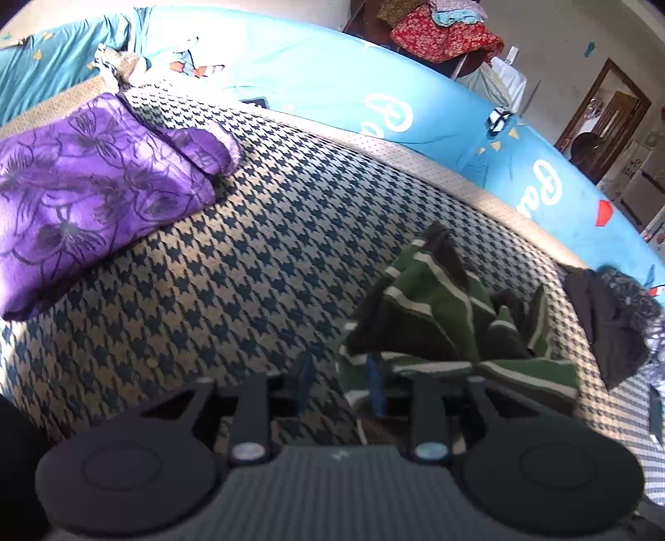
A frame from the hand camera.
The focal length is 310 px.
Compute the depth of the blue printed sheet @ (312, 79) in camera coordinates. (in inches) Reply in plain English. The blue printed sheet @ (312, 79) sits about 16.7 in away.
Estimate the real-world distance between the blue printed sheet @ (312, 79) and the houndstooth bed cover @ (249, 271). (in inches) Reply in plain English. ~14.3 in
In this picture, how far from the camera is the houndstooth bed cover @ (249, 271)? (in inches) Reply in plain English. It's roughly 10.5 in from the lens.
